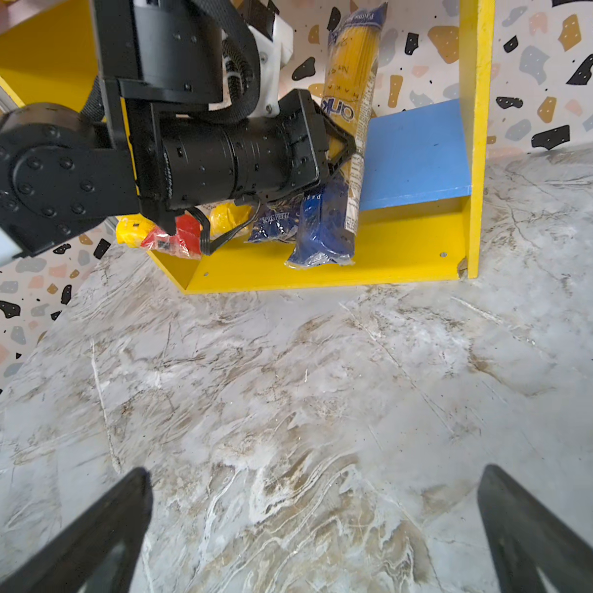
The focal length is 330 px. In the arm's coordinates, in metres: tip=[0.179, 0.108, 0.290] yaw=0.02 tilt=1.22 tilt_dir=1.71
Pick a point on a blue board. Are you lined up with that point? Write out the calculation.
Blue board: pixel (417, 155)
Spot straight below the gripper: (414, 570)
Gap right in the picture ≈ 0.097 m
Gap up in the picture ≈ 0.378 m
Picture right, in the arm's axes = (cos(yaw), sin(yaw)) = (cos(0.02), sin(0.02)) = (1.000, 0.020)
Picture up, in the arm's axes = (-sin(yaw), cos(yaw)) = (-0.020, 1.000)
Move = gap right · picture right + gap up · picture up = 0.097 · (1.000, 0.020) + 0.378 · (-0.020, 1.000) = (0.089, 0.380) m
Target = tip + move = (0.179, 0.108) + (0.089, 0.380) = (0.268, 0.488) m
Length of the move = √(0.089² + 0.380²) = 0.390 m
Lined up (within 0.02 m)? 0.390 ≥ 0.02, so no
